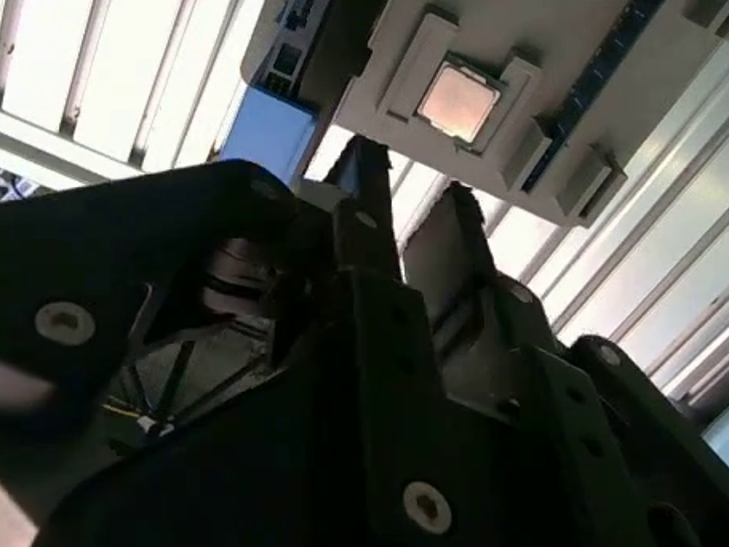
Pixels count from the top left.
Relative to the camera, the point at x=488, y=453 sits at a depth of 3.4in.
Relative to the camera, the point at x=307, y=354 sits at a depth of 3.5in.
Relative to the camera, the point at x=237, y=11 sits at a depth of 12.1in.
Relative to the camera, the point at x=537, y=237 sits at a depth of 14.9in.
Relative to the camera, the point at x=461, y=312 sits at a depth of 4.9in.
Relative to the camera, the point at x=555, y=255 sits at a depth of 15.2in.
